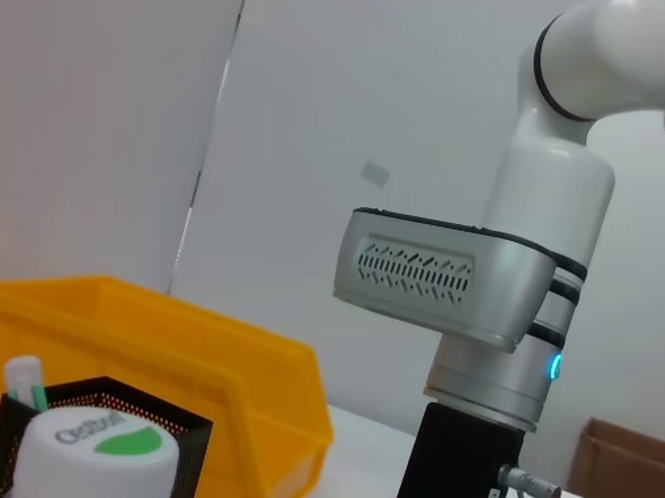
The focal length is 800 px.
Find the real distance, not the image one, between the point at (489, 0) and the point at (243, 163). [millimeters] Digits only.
324
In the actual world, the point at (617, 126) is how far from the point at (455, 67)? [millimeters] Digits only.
1986
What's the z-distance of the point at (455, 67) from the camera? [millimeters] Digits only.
871
